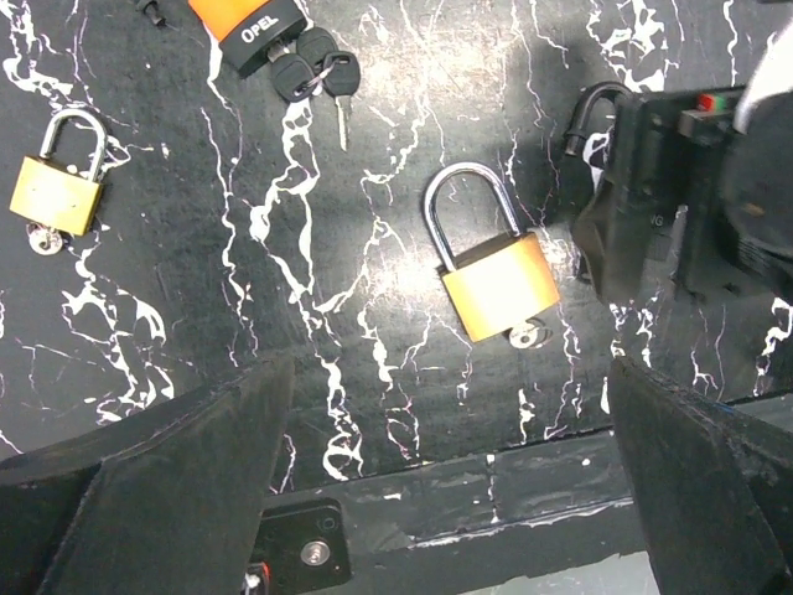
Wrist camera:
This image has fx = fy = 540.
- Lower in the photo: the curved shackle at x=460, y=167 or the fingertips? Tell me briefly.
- In the photo, the fingertips appear lower than the curved shackle at x=460, y=167.
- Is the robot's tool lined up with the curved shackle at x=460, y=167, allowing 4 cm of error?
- no
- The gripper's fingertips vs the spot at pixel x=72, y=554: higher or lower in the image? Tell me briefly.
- The gripper's fingertips are higher in the image.
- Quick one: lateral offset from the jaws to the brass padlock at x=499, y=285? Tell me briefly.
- Estimate: 3.0 cm to the right.
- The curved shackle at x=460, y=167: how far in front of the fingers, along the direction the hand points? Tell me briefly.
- Something like 19.3 cm.
